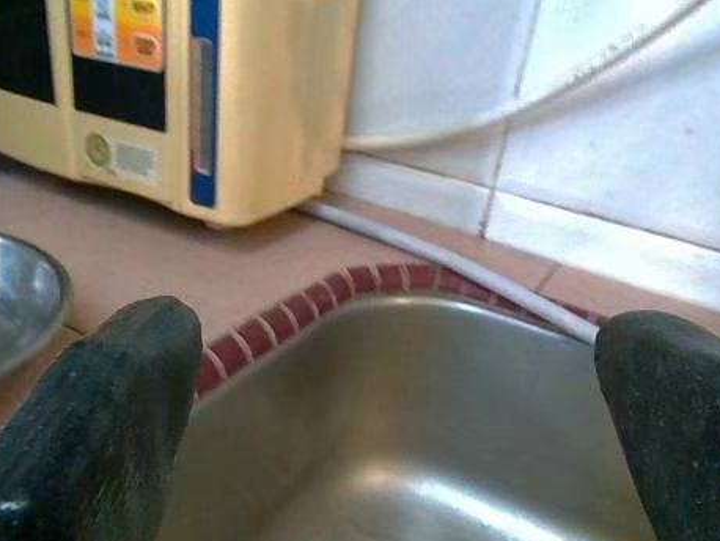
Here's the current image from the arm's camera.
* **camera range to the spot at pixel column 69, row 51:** 35 cm
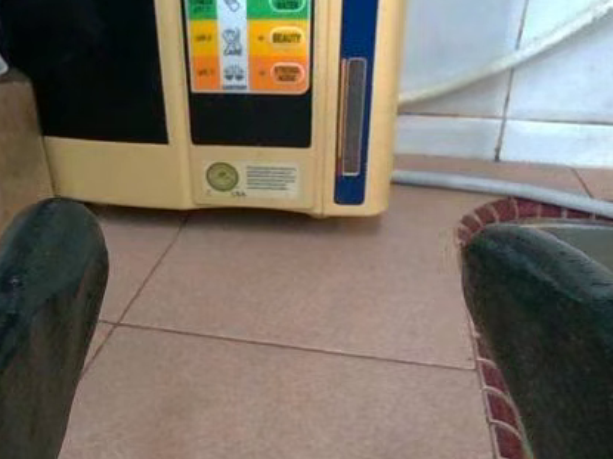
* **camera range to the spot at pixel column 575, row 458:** 8 cm
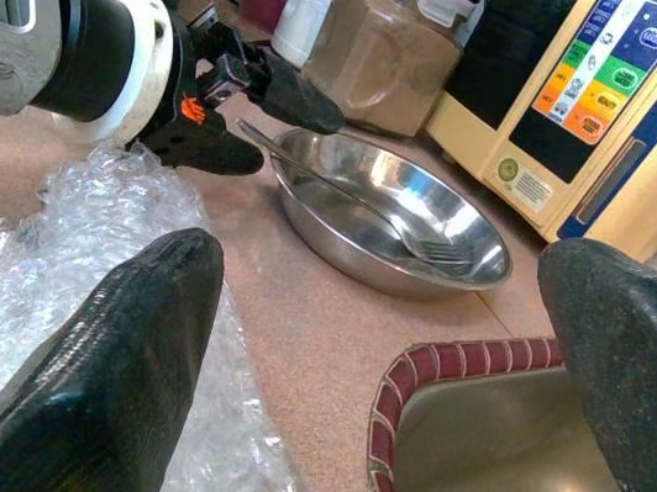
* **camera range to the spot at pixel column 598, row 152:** 35 cm
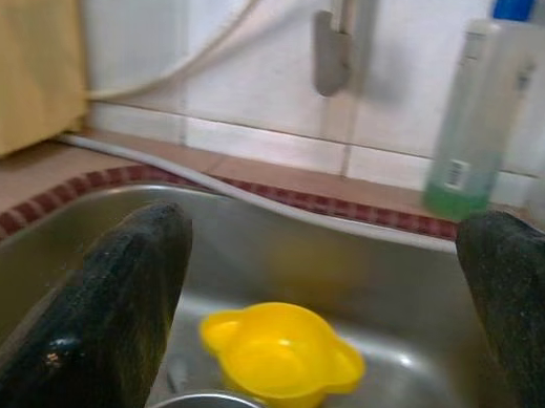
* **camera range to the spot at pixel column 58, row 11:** 40 cm
